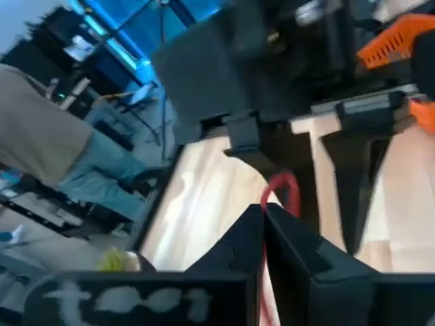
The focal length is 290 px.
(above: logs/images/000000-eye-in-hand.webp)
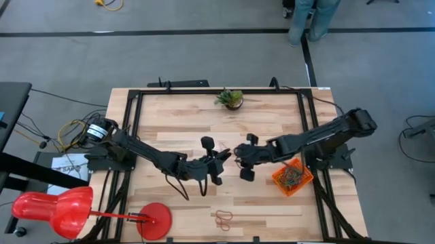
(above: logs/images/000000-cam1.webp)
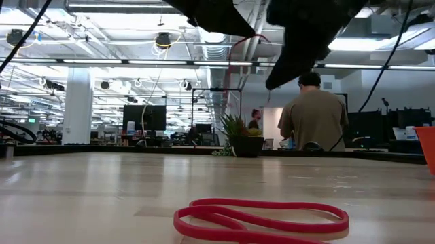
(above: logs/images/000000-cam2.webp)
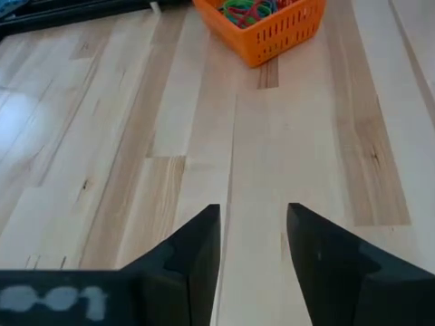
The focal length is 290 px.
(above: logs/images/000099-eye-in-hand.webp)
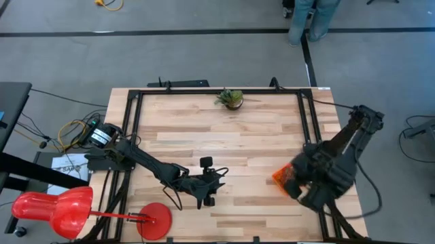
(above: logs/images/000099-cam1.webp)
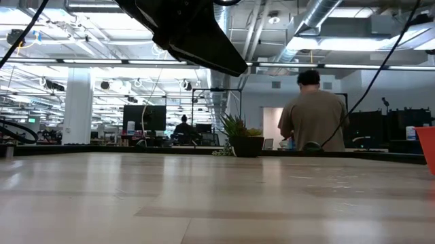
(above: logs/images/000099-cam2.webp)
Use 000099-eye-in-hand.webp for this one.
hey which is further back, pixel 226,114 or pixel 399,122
Pixel 226,114 is deeper.
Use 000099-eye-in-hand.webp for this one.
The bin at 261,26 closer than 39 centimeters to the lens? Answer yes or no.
Yes
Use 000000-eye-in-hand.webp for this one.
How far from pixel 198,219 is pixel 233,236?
Just about 40.6 centimeters.
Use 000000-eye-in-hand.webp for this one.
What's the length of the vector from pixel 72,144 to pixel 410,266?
They're about 174.3 centimeters apart.
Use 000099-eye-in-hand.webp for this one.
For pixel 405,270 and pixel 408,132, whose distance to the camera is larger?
Pixel 408,132 sits farther back.
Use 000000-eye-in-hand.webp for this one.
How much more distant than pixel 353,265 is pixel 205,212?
My estimate is 41.4 centimeters.
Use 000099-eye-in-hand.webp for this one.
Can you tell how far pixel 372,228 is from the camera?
Close to 20.1 centimeters.
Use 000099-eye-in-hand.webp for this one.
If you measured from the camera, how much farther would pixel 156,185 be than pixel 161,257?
Depth difference is 20.4 centimeters.
